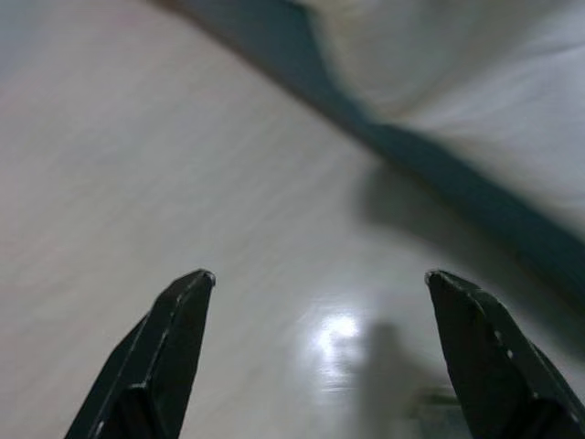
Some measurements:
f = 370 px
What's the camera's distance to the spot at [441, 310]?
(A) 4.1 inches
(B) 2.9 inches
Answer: (A)
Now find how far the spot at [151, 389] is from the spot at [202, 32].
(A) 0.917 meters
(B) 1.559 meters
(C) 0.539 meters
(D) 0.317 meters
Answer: (A)
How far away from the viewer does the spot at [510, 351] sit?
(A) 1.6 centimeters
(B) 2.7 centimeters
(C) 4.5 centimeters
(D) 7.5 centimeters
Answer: (D)
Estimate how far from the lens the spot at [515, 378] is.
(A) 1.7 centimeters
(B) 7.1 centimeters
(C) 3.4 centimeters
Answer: (B)
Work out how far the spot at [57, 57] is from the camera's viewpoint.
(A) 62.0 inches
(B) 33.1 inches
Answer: (B)
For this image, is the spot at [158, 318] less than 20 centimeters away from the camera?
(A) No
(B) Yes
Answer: (B)
